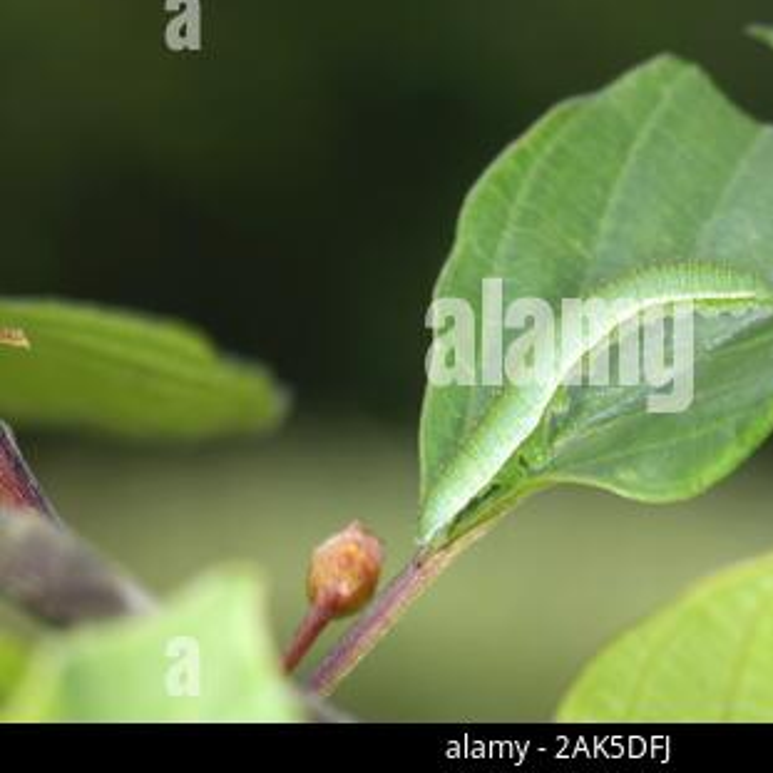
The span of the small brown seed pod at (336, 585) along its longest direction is 1 centimetre.
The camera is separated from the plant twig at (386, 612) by 19 centimetres.
